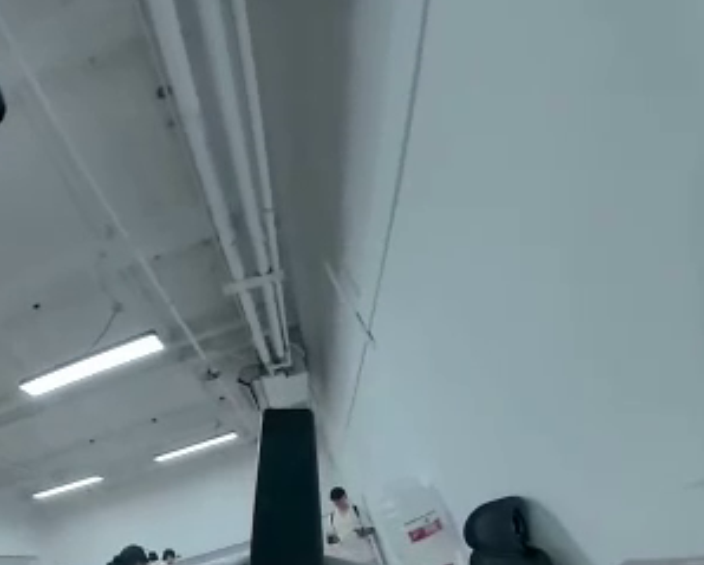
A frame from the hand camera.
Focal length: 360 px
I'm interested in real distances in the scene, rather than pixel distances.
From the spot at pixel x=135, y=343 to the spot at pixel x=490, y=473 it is 239 centimetres.
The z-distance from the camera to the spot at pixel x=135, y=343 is 228 centimetres.
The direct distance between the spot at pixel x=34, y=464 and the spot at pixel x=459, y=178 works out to 676 centimetres.
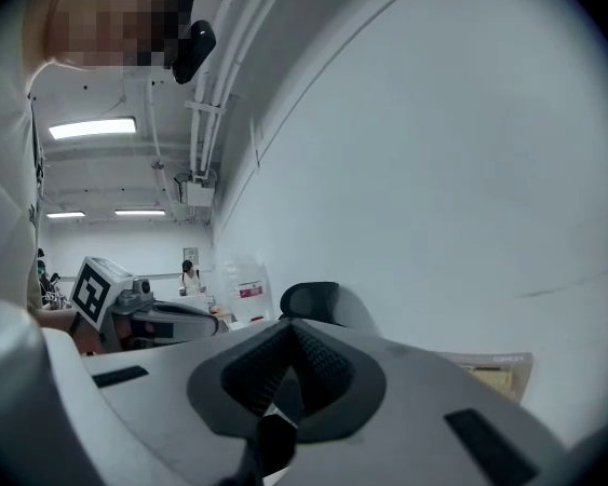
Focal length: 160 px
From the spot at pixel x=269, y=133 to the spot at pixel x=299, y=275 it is 109 centimetres.
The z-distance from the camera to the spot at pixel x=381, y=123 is 45 centimetres.
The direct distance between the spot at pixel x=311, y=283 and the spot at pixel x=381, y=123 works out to 68 centimetres.
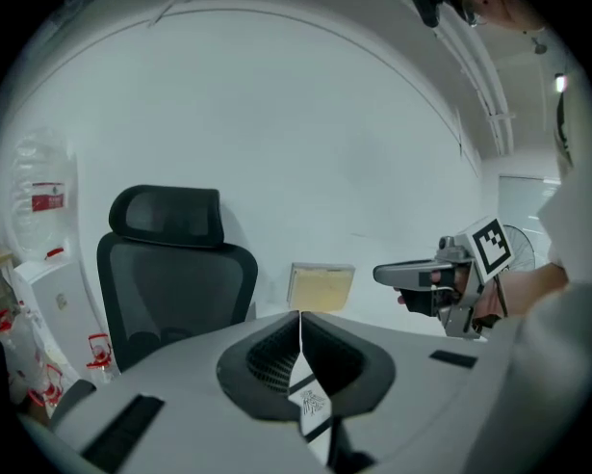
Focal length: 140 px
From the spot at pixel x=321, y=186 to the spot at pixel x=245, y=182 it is 27 centimetres.
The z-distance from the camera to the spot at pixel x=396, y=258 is 71 centimetres.
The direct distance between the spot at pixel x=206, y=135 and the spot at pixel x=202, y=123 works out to 5 centimetres.
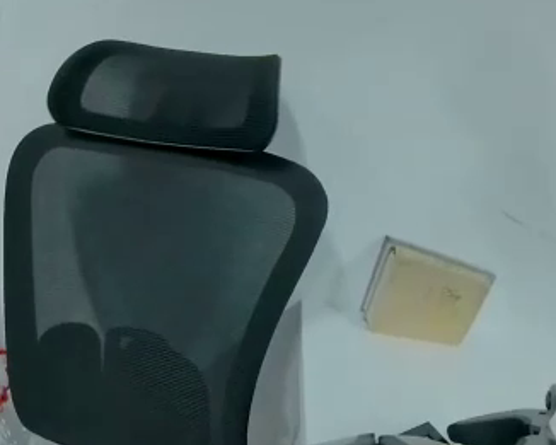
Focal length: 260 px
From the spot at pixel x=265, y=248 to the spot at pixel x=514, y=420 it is 37 centimetres.
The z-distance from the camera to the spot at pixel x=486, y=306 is 46 centimetres.
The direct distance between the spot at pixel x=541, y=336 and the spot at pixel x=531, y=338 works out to 5 centimetres.
